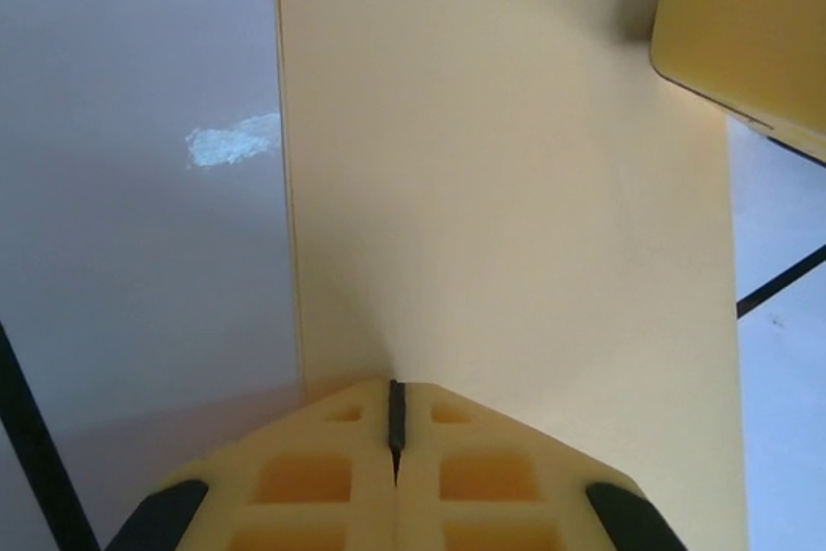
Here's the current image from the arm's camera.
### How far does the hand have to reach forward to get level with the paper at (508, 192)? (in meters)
0.023 meters

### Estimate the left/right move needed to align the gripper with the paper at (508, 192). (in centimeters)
Right by 1.9 centimeters

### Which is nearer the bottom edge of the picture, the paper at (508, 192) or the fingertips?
The fingertips

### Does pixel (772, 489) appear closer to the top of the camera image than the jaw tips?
No

